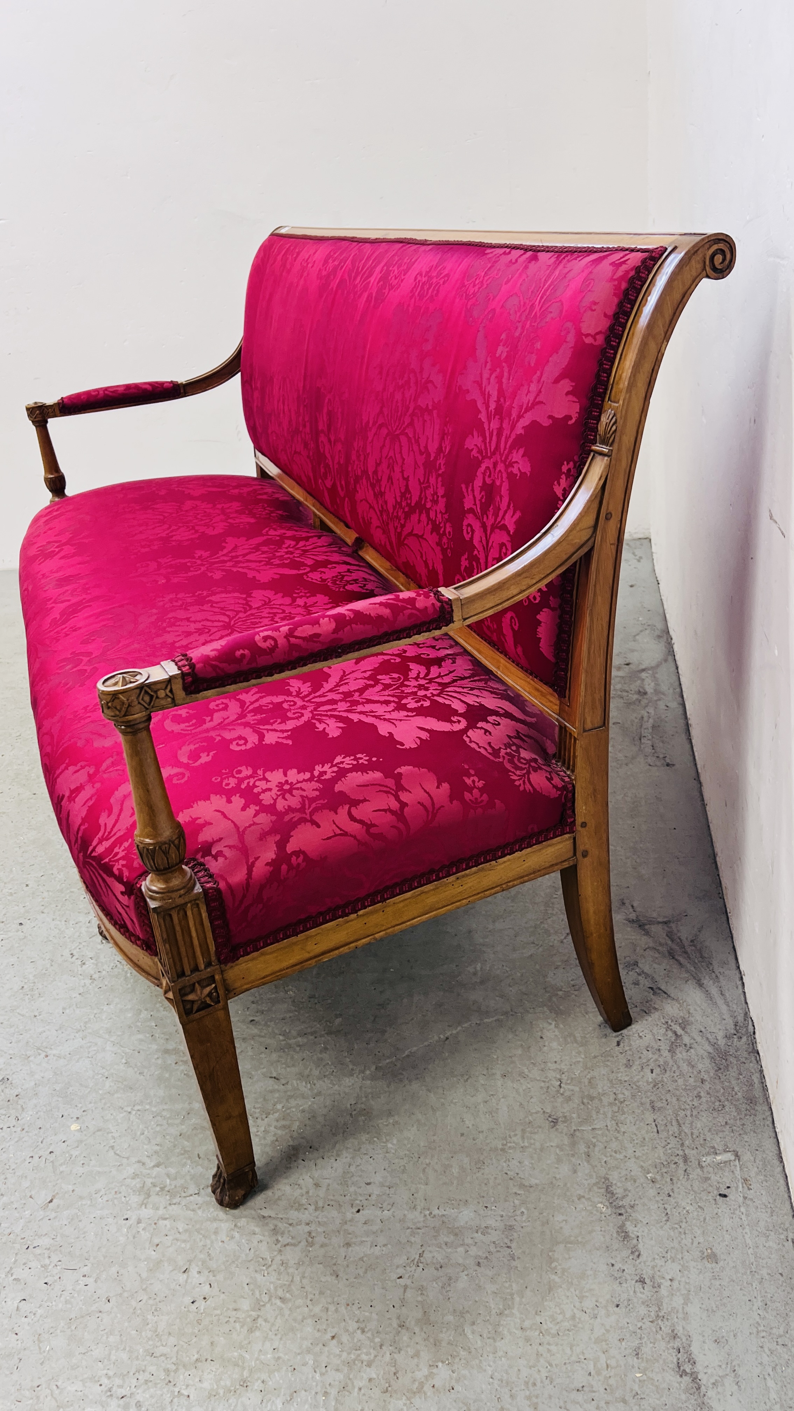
what depth is point (230, 1163) at
Measure in m. Round it.
Answer:
Somewhere near 1.7 metres.
Find the distance between the upholstered backrest and the camera. Measure in m. Round it.
Answer:
I'd say 1.8 metres.
Roughly how far is the upholstered seat cushion @ (267, 746) from the tapered front leg @ (184, 934) in the actual scene, in m? Round it.
Answer:
Best guess: 0.3 metres.
Less than 3 metres from the camera: is that where the tapered front leg @ (184, 934) is? (Y/N)
Answer:
Y
depth of the upholstered seat cushion
Measure in m. Round it.
Answer:
It's 1.7 metres away.
From the camera, how far is point (256, 1213), in m? Round it.
Answer:
About 1.7 metres.
I'd like the distance from the camera to point (498, 806). Measure in m. Round it.
Answer:
The camera is 1.7 metres from point (498, 806).
Estimate depth: point (334, 1212). Measure in m. Round it.
Answer:
Point (334, 1212) sits about 1.7 metres away.
